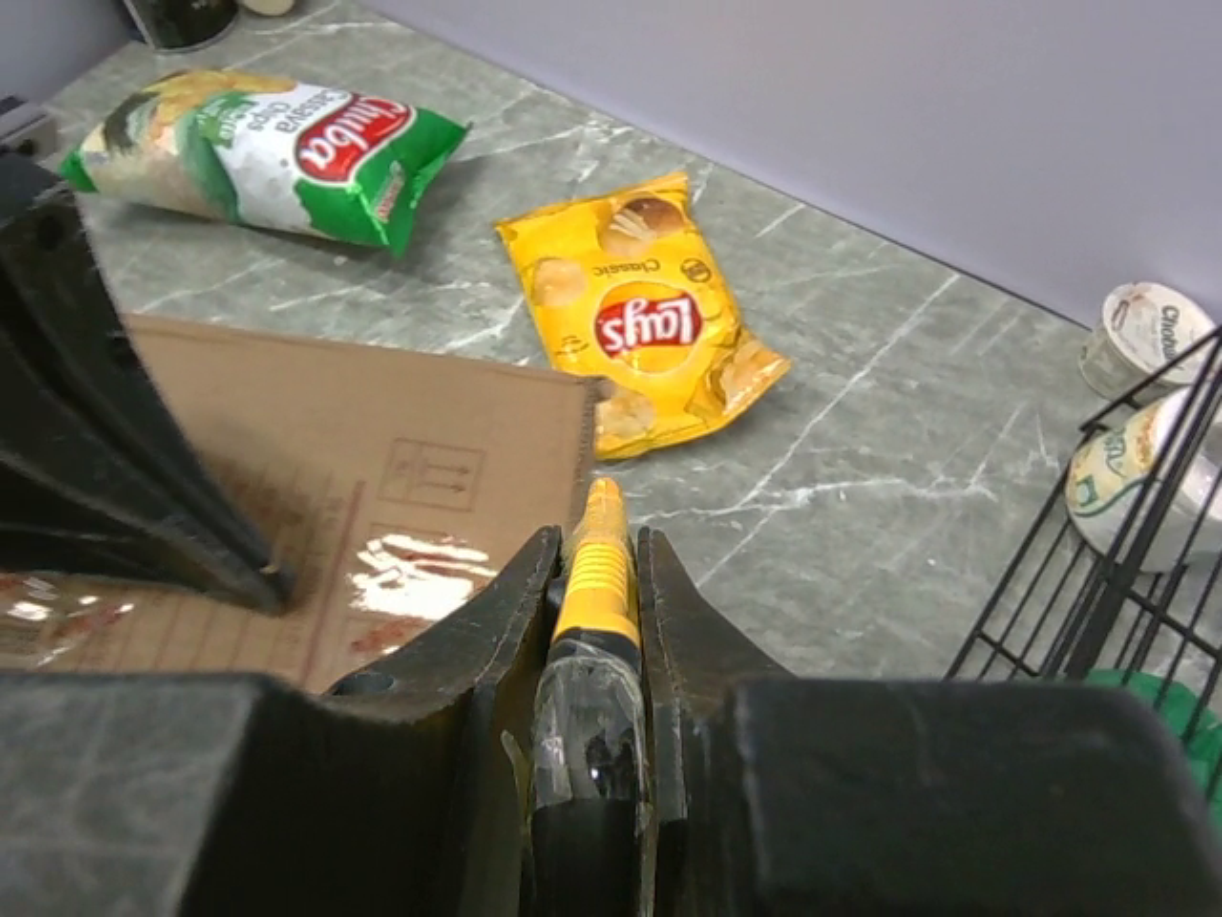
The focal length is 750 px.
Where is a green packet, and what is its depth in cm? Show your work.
Position in the image: (239, 148)
Opposite edges: (249, 224), (278, 76)
Size in pixels = √((278 - 249)² + (224 - 76)²) = 151 px
Physical size ≈ 11.7 cm
Distance = focal length × physical size / size in pixels = 750 × 11.7 / 151 = 58.1 cm
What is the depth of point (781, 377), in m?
0.591
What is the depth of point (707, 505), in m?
0.536
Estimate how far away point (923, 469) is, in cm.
56.4
